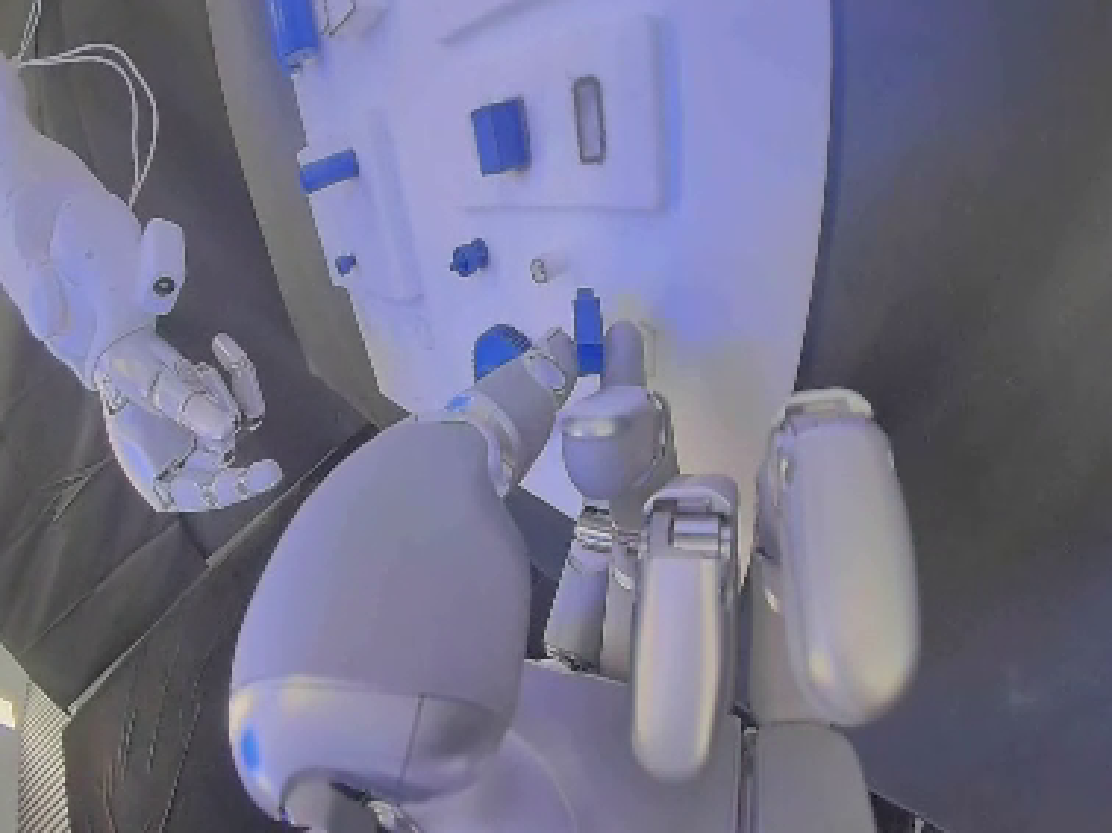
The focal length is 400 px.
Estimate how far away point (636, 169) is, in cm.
11.7
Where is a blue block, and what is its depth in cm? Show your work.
Location: (501, 128)
Opposite edges: (496, 104), (507, 168)
Apparent size = sqrt((507 - 496)^2 + (168 - 104)^2) = 65 px
True size: about 2.0 cm
Distance = focal length * true size / apparent size = 400 * 2.0 / 65 = 12.3 cm
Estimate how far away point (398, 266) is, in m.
0.240
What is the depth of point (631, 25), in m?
0.095
